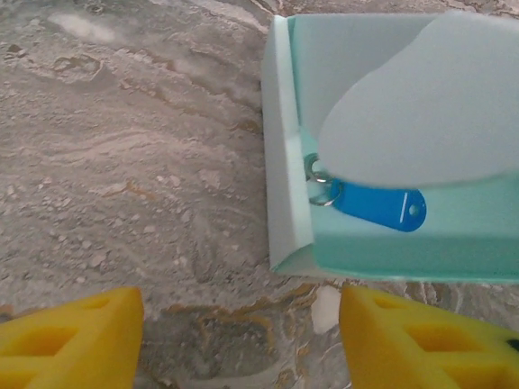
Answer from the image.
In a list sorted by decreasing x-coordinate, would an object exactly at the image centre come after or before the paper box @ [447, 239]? after
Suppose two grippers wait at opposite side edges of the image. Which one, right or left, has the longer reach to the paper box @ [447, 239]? left
